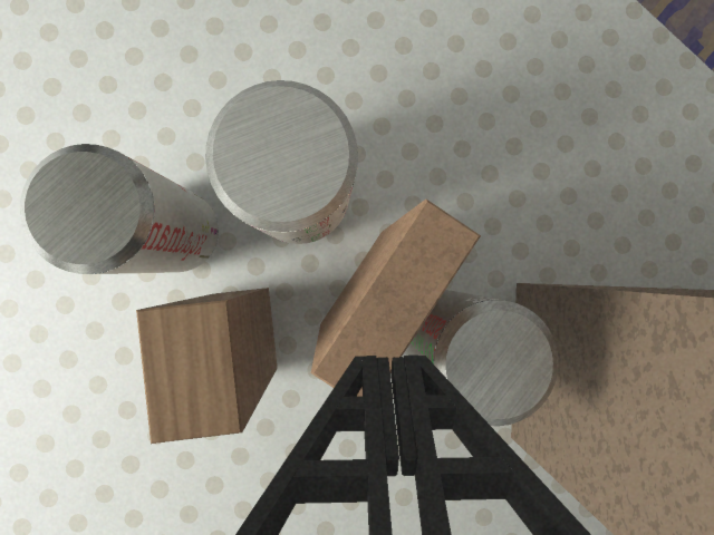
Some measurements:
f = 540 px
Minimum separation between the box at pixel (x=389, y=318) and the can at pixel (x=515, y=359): 1.6 cm
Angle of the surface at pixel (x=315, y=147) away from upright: 90°
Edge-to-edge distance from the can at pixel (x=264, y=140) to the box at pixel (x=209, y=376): 3.1 cm
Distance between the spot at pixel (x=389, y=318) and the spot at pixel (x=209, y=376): 7.8 cm
